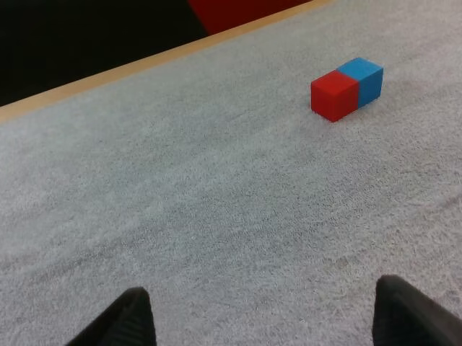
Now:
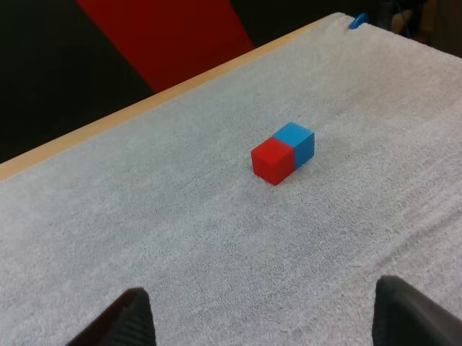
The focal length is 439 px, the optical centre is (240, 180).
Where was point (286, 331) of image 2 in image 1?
[330, 259]
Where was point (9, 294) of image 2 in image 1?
[53, 199]
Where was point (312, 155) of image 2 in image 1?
[378, 95]
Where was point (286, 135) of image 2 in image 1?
[351, 69]
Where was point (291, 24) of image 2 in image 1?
out of view
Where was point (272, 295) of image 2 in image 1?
[318, 224]
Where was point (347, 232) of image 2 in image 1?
[410, 171]
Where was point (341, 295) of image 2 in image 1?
[396, 230]
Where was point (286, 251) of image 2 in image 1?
[339, 185]
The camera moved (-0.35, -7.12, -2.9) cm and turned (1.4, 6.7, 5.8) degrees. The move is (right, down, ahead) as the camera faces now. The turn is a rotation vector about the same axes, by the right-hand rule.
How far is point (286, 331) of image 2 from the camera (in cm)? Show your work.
In image 1: (330, 259)
Lens distortion: small
Without the rotation = (330, 259) rotated by (-1.4, -6.7, -5.8) degrees = (286, 262)
Disparity in y = 262 - 331 = -69 px
Pixels from centre = 262 - 180 = 82 px
Depth = (focal length × move down - pixels from centre × move ahead) / disparity = (439 × (-7.12) - 82 × (-2.9)) / (-69) = (-3125.68 - (-237.8)) / (-69) = -2887.88 / (-69) = 41.9 cm
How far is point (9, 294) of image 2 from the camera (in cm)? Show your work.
In image 1: (53, 199)
Lens distortion: small
Without the rotation = (53, 199) rotated by (-1.4, -6.7, -5.8) degrees = (-8, 234)
Disparity in y = 234 - 294 = -60 px
Pixels from centre = 234 - 180 = 54 px
Depth = (focal length × move down - pixels from centre × move ahead) / disparity = (439 × (-7.12) - 54 × (-2.9)) / (-60) = (-3125.68 - (-156.6)) / (-60) = -2969.08 / (-60) = 49.5 cm
